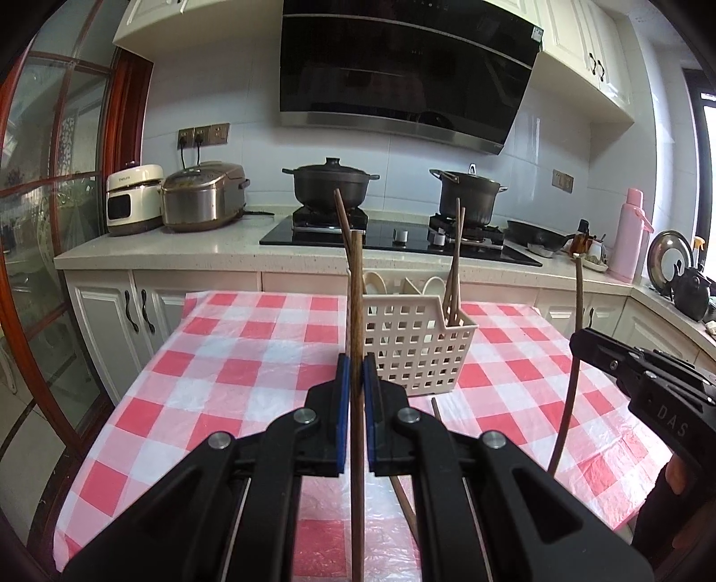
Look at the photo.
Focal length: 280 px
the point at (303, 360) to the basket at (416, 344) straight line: 17.9 centimeters.
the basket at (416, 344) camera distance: 29.7 centimeters.
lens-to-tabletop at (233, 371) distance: 35.1 centimeters.
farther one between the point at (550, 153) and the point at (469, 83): The point at (550, 153).
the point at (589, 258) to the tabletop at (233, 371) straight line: 122.6 centimeters.
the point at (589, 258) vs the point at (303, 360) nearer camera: The point at (303, 360).
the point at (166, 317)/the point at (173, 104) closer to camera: The point at (166, 317).
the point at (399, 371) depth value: 31.0 centimeters.
